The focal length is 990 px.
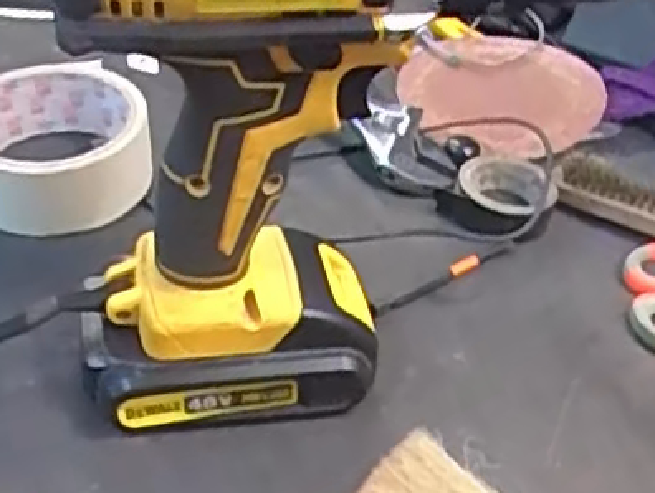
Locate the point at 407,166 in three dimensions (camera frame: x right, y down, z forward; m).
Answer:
(0.041, -0.042, 0.510)

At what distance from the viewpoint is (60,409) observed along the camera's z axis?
1.242ft

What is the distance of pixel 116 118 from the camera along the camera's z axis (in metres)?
0.494

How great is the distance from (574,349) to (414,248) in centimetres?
8.3

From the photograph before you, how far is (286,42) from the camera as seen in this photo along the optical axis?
29.7cm

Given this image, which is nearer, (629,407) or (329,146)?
(629,407)

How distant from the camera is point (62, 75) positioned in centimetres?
49.2

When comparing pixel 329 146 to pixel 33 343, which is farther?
pixel 329 146

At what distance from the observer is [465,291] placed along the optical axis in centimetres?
45.9

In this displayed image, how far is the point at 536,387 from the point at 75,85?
0.269 m

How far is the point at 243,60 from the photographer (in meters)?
0.300

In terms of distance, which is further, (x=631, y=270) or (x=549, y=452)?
(x=631, y=270)

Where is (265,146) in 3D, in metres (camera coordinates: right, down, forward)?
(-0.021, -0.033, 0.328)

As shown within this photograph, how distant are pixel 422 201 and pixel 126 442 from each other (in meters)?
0.204

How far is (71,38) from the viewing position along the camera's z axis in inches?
11.17

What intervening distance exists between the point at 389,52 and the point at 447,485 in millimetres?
149

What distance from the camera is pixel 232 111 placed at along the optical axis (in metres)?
0.315

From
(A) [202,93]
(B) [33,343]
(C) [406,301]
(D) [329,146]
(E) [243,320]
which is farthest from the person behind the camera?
(D) [329,146]

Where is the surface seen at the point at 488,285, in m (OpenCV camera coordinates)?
(0.075, 0.018, 0.463)

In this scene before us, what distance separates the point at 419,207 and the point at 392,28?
21.4 centimetres

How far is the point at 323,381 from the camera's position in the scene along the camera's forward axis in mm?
379

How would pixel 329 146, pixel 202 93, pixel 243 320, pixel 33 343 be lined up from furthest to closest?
1. pixel 329 146
2. pixel 33 343
3. pixel 243 320
4. pixel 202 93

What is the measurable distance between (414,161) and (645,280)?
0.130 metres
